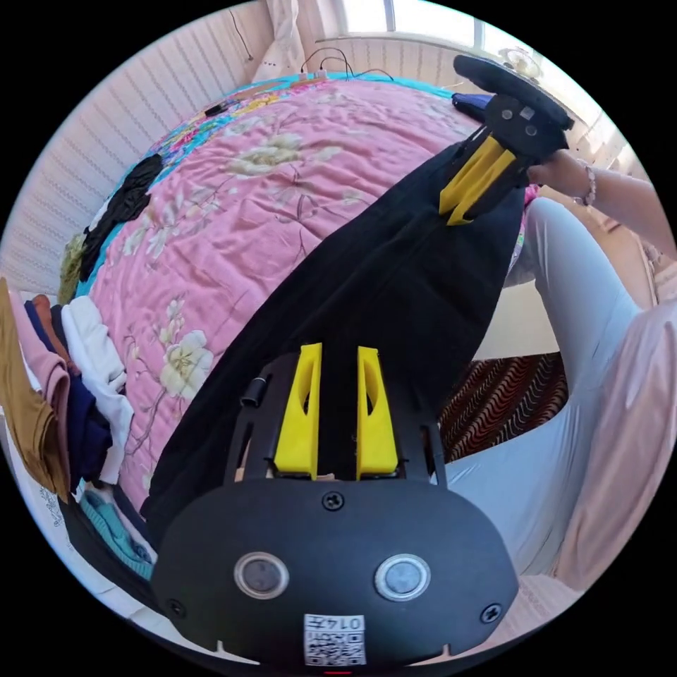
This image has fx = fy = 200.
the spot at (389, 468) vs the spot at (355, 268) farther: the spot at (355, 268)
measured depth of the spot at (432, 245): 19.4 cm
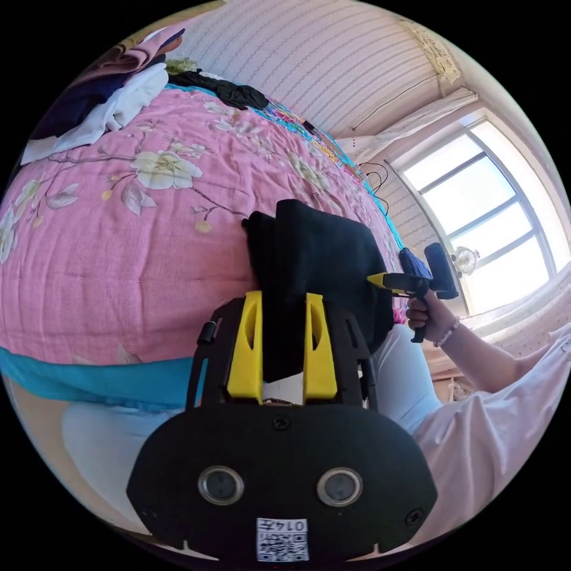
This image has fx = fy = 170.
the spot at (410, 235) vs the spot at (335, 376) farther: the spot at (410, 235)
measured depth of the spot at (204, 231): 16.1 cm
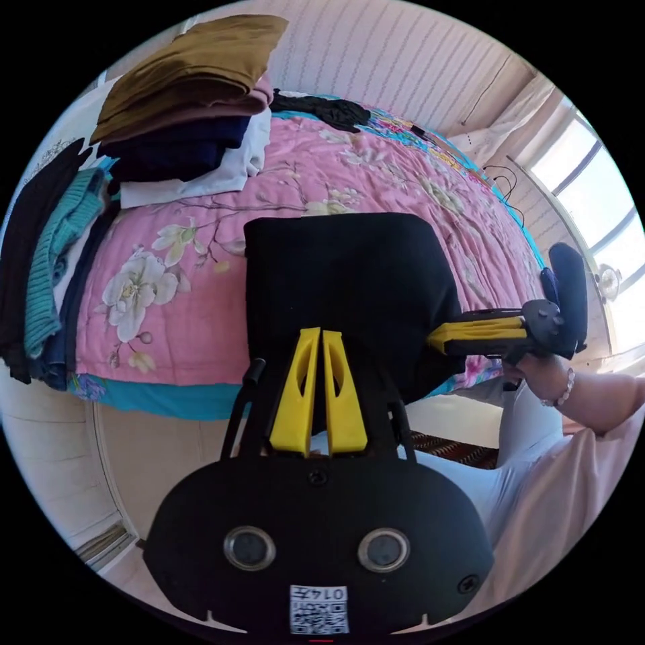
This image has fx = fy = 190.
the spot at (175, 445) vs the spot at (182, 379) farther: the spot at (175, 445)
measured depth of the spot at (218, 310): 19.0 cm
